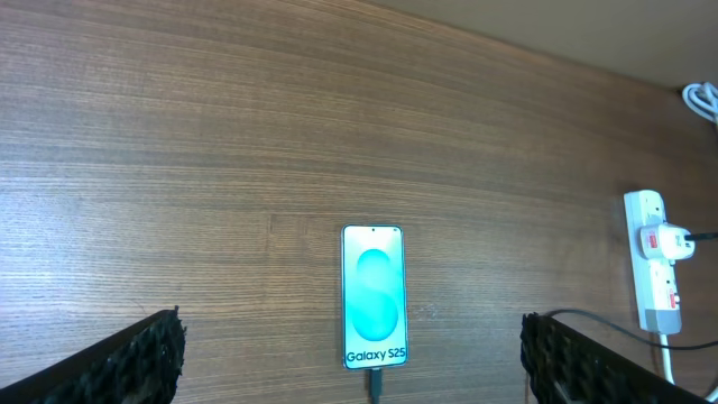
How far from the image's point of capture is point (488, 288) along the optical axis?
44.3cm

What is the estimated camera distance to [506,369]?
1.406 ft

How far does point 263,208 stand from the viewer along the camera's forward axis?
37.0cm

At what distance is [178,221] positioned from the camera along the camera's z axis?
341 millimetres

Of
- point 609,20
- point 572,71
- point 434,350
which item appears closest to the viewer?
point 434,350

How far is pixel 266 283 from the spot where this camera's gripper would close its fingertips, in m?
0.280

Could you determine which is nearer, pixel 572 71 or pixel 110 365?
pixel 110 365

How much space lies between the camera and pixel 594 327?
1.603 ft

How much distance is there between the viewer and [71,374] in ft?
0.200

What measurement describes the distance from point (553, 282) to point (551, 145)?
0.646 ft

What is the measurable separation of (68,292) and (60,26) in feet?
0.810

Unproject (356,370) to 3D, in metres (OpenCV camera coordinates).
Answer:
(-0.004, 0.171, 0.369)

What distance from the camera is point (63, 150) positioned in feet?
1.050

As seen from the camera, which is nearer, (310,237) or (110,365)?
(110,365)

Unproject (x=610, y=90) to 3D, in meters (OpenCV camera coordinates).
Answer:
(0.421, -0.189, 0.603)

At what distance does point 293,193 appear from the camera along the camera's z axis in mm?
384

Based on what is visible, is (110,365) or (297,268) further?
(297,268)

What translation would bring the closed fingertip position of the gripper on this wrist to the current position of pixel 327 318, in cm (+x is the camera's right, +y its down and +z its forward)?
(-3.2, 8.3, 27.4)

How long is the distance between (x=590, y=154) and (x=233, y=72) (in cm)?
52.1

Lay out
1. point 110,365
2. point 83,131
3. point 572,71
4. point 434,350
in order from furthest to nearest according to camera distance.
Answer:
point 572,71
point 434,350
point 83,131
point 110,365

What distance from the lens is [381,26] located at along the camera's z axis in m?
0.466

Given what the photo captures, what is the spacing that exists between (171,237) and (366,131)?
235mm

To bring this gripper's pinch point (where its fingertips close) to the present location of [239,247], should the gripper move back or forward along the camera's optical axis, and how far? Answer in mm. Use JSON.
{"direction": "forward", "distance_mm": 259}

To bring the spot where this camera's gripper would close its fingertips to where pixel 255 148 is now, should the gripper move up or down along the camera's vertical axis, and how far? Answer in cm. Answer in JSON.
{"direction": "up", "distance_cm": 9.1}

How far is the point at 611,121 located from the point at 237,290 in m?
0.620

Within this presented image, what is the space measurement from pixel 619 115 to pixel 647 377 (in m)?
0.682

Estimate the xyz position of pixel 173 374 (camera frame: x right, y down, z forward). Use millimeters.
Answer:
(-48, 44, 92)
